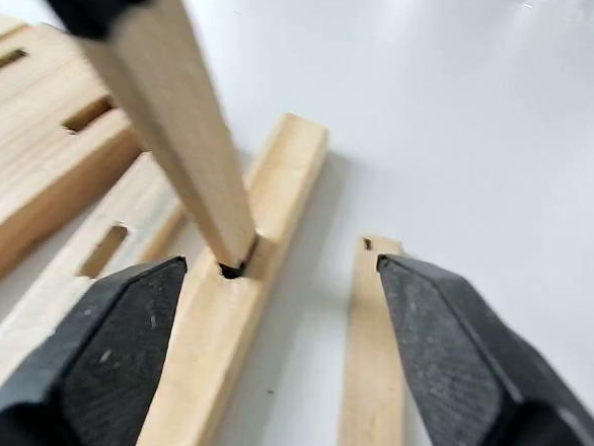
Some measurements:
**Question:** How far into the scene is the standing crossbar at 181,127, counting from the camera? Roughly is fine.
**Answer:** 0.08 m.

**Question:** How far does the camera sit from the spot at 226,335? Roughly is fine.
**Answer:** 0.13 m.

**Question:** Which is closest to the camera between the spot at 28,151 and the spot at 147,101?
**Answer:** The spot at 147,101.

**Question:** how much further is the spot at 280,164 than the spot at 160,27 from the cam
Roughly is fine.
**Answer:** 0.12 m.

**Question:** Give the depth of the spot at 58,215 relative to the camera. Roughly is fine.
**Answer:** 0.17 m.

**Question:** distance from the standing crossbar at 181,127 to the spot at 280,164? Roughly is fine.
**Answer:** 0.11 m.

